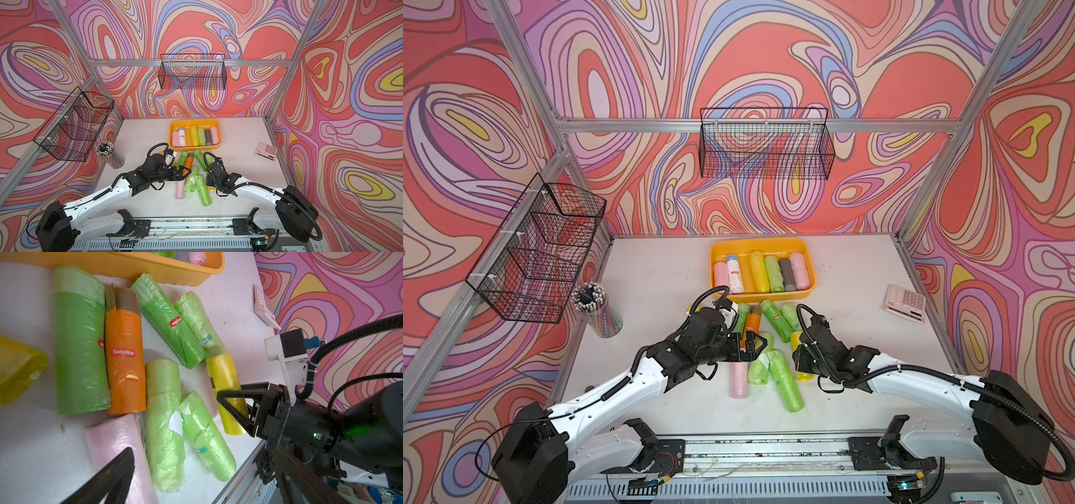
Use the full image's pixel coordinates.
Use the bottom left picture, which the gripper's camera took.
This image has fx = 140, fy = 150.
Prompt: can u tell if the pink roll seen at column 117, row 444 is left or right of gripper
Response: The answer is left.

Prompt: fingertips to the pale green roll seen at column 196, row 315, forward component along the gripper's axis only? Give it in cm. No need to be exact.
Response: The pale green roll seen at column 196, row 315: 20 cm.

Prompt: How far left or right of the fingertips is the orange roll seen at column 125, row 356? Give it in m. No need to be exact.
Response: Roughly 0.09 m to the left.

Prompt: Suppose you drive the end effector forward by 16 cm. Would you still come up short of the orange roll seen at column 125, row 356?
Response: No.

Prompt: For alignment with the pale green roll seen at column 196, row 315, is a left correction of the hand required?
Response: Yes.

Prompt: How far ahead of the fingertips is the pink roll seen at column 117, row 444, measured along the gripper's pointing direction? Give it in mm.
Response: Still 38 mm.

